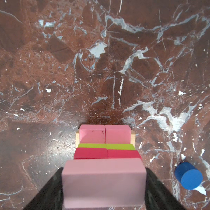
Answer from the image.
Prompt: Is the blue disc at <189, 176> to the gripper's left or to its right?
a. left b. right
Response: b.

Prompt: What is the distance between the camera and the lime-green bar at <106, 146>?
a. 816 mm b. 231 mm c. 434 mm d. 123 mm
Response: d.

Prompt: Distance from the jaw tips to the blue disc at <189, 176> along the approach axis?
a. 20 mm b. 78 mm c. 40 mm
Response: c.

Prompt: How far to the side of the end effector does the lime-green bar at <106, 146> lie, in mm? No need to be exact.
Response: right 5 mm

